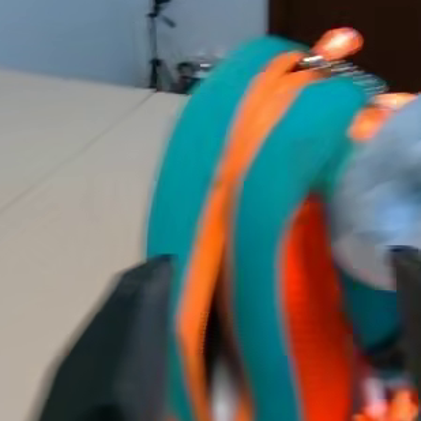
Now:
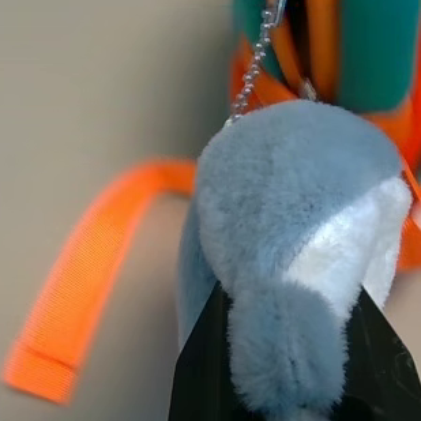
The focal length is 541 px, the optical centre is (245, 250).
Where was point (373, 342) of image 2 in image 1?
on the gripper
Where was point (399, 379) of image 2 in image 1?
on the gripper
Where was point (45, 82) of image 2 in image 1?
out of view
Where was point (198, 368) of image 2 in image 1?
on the gripper
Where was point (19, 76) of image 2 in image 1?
out of view
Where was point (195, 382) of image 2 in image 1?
on the gripper
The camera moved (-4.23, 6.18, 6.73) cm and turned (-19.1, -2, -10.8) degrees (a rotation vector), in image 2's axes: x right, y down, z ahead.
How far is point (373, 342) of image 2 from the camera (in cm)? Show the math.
Same point in image 1: it moves with the camera, so can't triangulate
Depth by eye ≈ 8.8 cm
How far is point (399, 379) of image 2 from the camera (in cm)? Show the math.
Same point in image 1: it moves with the camera, so can't triangulate
Depth by eye ≈ 8.1 cm
